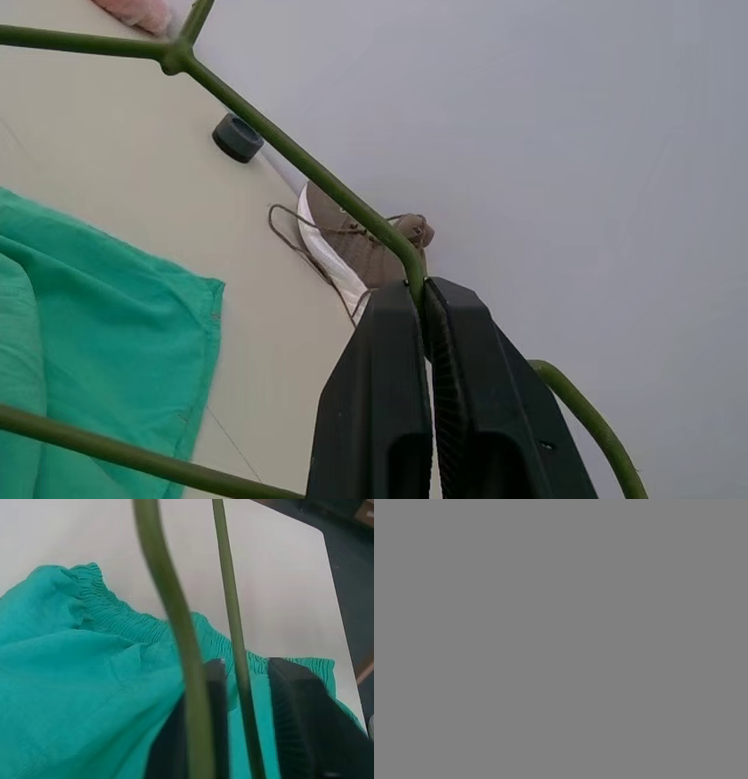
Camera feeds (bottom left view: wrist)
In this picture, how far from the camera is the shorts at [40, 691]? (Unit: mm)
Maybe 169 mm.

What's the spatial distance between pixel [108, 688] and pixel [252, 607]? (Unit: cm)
Straight line: 21.0 cm.

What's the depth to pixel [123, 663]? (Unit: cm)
It's 21.4 cm away.

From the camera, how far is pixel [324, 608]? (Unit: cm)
It's about 41.0 cm away.

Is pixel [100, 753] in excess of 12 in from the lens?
No.

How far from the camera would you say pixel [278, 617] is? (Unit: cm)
That's 36.5 cm.

